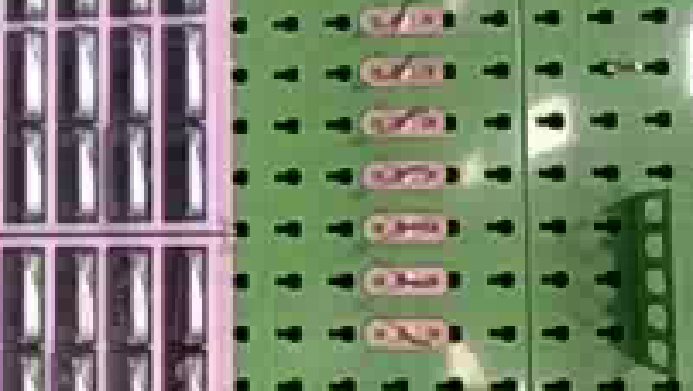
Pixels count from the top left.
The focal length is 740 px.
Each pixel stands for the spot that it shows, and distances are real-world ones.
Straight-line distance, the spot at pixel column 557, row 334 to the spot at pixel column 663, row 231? ~14 centimeters
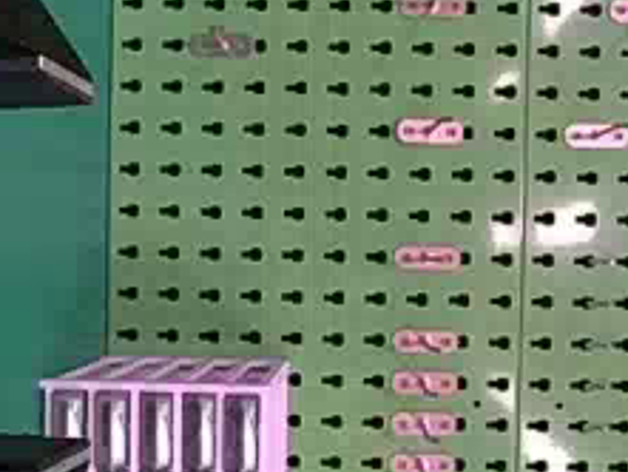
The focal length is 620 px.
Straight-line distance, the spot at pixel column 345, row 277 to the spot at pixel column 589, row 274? ~29 centimeters
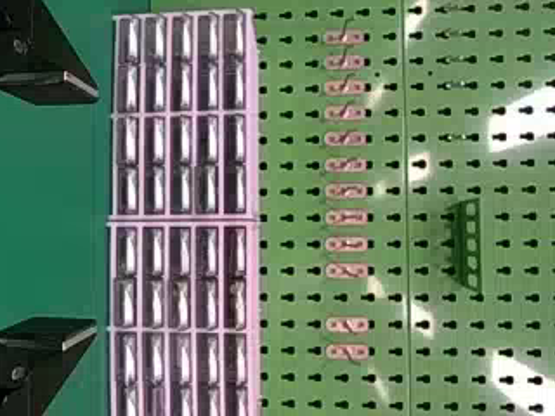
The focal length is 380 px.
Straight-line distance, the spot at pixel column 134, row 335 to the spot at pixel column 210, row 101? ~38 centimeters
